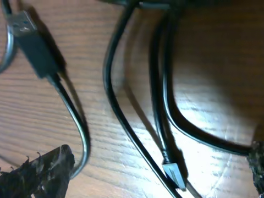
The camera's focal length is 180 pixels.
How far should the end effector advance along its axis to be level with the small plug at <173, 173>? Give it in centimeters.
1.1 centimeters ahead.
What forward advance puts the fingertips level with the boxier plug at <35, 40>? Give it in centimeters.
4.0 centimeters in the pointing direction.
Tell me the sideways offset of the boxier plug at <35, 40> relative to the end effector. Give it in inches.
Best guess: 3.0 inches to the left.
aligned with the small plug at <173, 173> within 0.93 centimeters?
no
